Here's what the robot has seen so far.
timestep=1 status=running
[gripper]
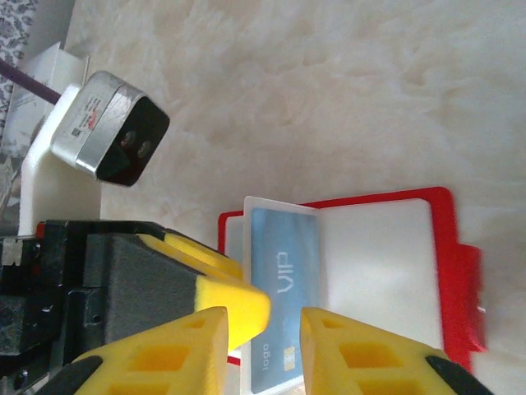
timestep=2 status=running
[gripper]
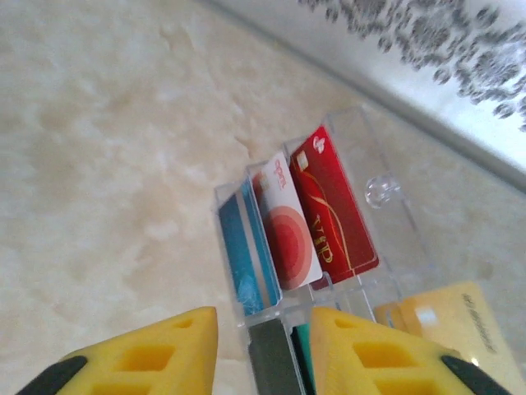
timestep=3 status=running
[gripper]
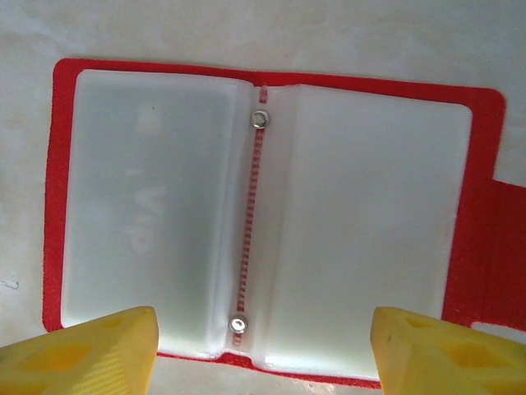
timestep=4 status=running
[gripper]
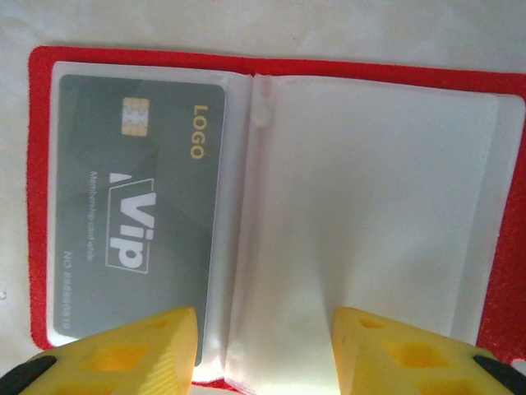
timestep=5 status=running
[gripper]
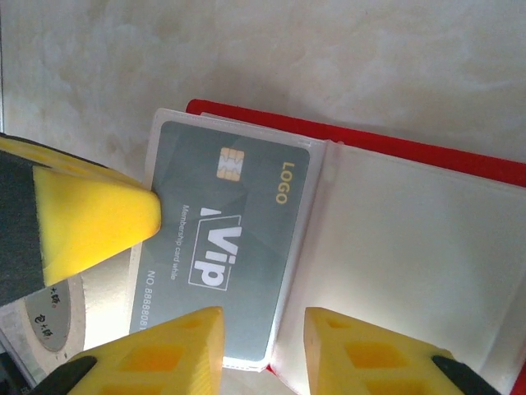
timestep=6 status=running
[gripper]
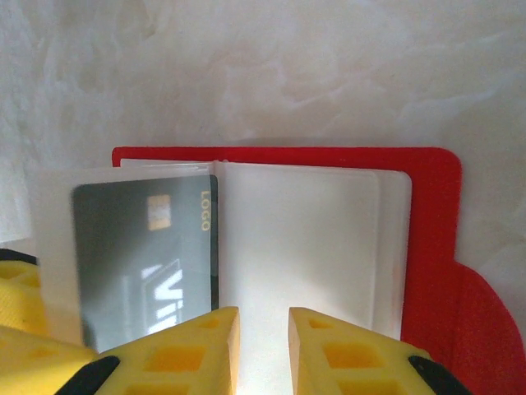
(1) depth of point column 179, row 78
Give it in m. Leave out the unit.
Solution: 0.142
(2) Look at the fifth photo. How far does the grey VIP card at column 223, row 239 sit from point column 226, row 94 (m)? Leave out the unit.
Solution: 0.071
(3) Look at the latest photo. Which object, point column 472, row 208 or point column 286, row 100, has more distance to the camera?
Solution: point column 286, row 100
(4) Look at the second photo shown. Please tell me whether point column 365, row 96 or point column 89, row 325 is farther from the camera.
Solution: point column 365, row 96
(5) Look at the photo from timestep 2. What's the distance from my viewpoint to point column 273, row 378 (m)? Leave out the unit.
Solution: 0.197
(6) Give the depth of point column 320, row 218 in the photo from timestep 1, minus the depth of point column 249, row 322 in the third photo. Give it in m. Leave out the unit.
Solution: 0.086
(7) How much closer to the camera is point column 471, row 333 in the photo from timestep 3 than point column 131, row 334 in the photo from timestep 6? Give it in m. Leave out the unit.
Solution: 0.024
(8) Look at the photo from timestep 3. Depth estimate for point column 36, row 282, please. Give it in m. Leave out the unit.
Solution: 0.129
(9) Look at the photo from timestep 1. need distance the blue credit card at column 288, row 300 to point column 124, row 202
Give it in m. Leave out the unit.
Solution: 0.249
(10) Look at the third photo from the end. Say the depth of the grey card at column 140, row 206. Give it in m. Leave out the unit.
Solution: 0.097
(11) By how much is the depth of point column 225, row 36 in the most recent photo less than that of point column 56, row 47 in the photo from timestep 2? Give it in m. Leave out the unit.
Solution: 0.207
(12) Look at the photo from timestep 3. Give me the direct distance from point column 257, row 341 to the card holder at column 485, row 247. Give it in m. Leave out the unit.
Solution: 0.081
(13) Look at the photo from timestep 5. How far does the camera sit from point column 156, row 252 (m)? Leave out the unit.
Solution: 0.121
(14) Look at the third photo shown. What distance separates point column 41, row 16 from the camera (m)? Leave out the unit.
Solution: 0.123
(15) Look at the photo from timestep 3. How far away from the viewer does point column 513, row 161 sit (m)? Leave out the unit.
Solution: 0.108
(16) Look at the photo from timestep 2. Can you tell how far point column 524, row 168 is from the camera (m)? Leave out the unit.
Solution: 0.298
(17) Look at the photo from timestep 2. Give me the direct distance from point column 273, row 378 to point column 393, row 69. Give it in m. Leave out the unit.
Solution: 0.288
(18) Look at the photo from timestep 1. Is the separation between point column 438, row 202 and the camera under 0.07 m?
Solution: No.
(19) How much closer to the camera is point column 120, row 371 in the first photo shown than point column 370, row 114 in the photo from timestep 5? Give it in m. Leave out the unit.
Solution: 0.052
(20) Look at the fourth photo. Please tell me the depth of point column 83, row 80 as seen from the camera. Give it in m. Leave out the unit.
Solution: 0.099
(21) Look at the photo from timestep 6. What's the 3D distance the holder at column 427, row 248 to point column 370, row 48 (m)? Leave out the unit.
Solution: 0.057
